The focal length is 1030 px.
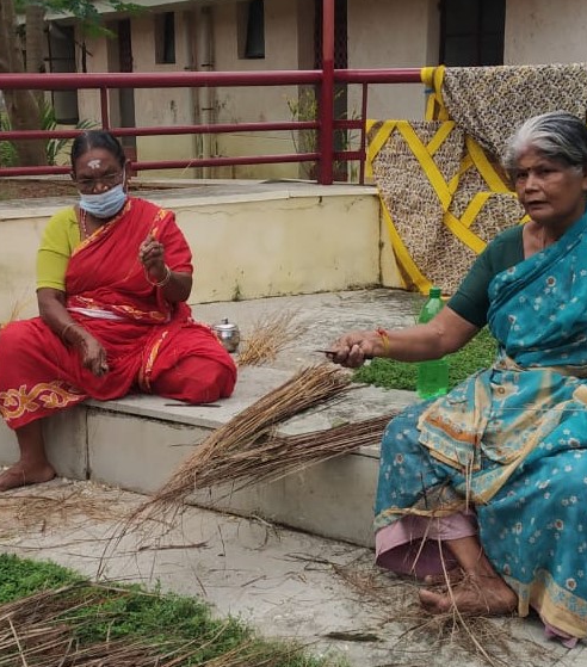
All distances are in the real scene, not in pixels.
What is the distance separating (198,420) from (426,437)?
967 millimetres

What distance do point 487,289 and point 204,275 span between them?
10.6 ft

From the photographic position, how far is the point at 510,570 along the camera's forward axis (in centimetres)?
278

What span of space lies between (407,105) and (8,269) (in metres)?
5.70

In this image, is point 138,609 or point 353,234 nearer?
point 138,609

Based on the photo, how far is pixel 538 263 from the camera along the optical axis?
2.79m

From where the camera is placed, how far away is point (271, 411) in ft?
10.5

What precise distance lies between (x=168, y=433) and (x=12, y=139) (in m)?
2.64

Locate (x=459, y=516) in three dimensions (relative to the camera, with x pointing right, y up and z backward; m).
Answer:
(0.46, -0.50, -2.89)

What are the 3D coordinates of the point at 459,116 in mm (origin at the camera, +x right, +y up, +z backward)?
(989, 1295, -6094)

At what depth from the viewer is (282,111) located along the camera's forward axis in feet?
38.9

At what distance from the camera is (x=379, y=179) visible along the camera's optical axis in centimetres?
651

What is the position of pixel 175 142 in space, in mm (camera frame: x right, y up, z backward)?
(-1603, 2605, -13824)

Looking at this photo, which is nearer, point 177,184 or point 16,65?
point 177,184

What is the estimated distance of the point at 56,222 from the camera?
3.83 m

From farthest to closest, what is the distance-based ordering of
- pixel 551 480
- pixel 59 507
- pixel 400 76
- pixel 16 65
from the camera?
pixel 16 65
pixel 400 76
pixel 59 507
pixel 551 480

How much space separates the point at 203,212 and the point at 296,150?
483 cm

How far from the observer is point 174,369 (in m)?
3.81

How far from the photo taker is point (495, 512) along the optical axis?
2.76 m

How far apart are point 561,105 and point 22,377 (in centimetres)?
347

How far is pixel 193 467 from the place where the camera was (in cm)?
308

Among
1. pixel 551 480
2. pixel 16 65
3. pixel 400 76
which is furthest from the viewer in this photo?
pixel 16 65
